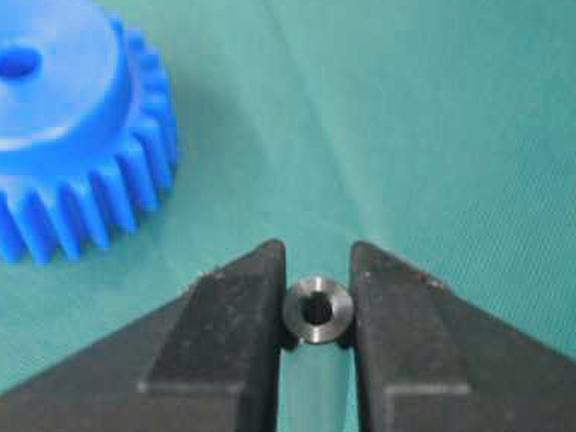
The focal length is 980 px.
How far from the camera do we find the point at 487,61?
0.33m

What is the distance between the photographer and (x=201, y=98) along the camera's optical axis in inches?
12.83

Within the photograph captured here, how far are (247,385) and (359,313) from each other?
1.28 inches

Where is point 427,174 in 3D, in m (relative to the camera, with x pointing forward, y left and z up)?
(0.306, -0.043, 0.013)

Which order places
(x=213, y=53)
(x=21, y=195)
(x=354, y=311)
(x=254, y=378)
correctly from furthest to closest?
(x=213, y=53) → (x=21, y=195) → (x=354, y=311) → (x=254, y=378)

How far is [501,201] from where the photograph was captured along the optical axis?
0.30 meters

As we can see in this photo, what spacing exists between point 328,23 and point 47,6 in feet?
0.33

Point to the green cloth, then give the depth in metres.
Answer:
(549,88), 0.323 metres

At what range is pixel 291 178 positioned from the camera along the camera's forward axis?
307mm

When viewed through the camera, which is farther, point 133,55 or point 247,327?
point 133,55

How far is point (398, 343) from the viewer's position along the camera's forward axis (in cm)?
10.8

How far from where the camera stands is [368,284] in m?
0.13

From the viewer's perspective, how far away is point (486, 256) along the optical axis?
0.29m

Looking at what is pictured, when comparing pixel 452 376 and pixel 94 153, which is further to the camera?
pixel 94 153

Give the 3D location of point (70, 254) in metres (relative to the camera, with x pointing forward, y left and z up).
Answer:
(0.290, 0.064, -0.011)

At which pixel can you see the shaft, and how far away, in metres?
(319, 311), 0.144 metres

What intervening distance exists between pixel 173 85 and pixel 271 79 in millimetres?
33

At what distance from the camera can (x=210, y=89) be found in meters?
0.33

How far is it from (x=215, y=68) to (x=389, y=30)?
61mm

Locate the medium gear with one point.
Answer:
[27,126]
